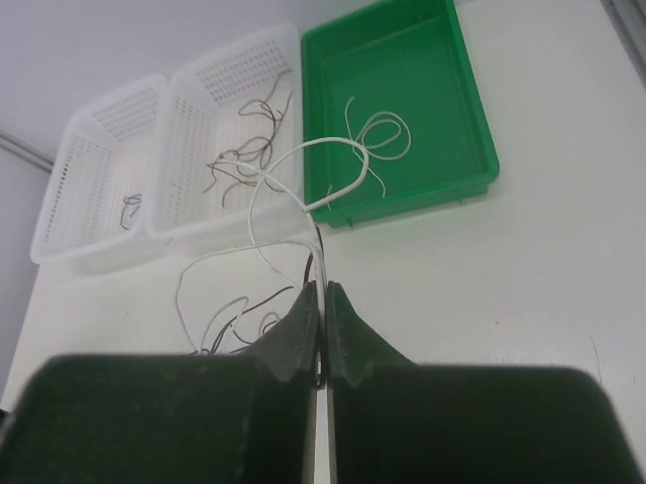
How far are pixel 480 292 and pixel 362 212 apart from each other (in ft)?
0.574

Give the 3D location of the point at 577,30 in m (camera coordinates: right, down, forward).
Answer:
(0.354, -0.296, 0.568)

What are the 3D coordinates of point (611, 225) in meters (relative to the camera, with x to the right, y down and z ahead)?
(0.319, -0.016, 0.450)

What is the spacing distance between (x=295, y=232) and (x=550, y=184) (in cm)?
35.0

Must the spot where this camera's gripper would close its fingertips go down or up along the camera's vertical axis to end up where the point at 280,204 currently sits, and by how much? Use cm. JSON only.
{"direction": "up", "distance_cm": 6.4}

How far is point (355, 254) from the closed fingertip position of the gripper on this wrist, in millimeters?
409

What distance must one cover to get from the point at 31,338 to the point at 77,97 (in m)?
0.478

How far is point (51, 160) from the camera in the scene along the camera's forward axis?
960 millimetres

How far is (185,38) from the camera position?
689 millimetres

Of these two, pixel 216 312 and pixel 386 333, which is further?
pixel 216 312

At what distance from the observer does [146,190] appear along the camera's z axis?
0.621 m

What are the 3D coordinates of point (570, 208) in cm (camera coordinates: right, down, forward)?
(28.8, -3.8, 47.3)

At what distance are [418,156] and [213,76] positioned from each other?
0.411 metres

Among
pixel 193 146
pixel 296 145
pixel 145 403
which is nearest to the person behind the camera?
pixel 145 403

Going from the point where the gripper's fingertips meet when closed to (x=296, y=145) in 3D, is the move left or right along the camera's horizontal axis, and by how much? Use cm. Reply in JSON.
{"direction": "left", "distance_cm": 4.1}

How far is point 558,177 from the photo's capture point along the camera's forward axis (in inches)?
19.44

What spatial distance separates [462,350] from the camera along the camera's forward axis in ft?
1.482

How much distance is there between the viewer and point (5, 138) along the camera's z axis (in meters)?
0.881

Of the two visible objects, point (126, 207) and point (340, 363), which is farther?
point (126, 207)

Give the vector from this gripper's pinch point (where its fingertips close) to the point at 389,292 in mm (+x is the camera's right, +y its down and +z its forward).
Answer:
(80, 50, 365)

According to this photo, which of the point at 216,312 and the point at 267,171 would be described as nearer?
the point at 216,312

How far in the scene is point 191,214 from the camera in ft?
2.179

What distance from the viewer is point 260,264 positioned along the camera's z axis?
2.010 ft

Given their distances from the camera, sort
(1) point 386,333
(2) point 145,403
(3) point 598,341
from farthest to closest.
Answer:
(1) point 386,333, (3) point 598,341, (2) point 145,403

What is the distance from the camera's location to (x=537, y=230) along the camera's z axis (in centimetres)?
47.7

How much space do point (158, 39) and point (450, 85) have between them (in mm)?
498

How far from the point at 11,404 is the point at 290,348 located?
0.861m
